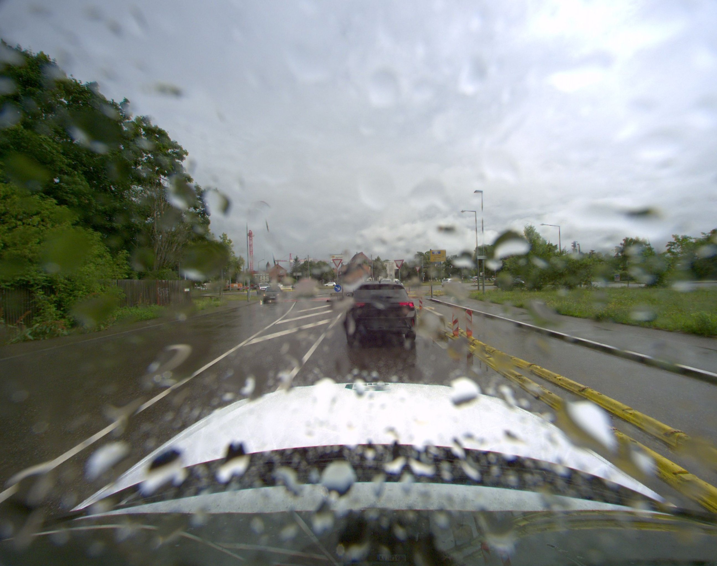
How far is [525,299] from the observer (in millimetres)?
13903

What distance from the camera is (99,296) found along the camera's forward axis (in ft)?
35.4

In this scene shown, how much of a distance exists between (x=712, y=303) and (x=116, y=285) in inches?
1034

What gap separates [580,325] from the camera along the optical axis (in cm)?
782

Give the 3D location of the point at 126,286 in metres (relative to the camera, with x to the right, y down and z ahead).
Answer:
(-11.57, 0.26, 13.11)

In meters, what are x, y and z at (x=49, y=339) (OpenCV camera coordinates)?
(-10.20, 1.87, 8.72)

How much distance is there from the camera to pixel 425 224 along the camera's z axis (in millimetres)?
25332

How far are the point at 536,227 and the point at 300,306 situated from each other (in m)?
21.7

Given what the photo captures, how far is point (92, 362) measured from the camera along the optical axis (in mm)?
9822

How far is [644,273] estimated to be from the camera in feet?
76.1

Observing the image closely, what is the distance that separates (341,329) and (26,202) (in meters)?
13.6

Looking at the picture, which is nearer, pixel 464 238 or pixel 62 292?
pixel 62 292

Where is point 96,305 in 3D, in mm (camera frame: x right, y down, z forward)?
(-9744, 861, 9781)

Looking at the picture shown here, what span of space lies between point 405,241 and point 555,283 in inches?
545

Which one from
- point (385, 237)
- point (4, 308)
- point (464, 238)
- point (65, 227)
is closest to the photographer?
point (4, 308)

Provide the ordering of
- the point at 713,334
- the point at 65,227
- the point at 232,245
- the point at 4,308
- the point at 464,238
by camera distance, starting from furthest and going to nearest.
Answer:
the point at 232,245
the point at 464,238
the point at 65,227
the point at 4,308
the point at 713,334

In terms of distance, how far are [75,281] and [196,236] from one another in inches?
593

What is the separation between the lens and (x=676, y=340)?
5725mm

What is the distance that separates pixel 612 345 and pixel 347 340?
18.6ft

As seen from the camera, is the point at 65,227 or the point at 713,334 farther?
the point at 65,227

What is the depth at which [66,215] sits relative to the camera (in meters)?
11.9

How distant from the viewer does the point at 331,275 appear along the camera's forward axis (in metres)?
21.3

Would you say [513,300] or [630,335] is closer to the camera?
[630,335]
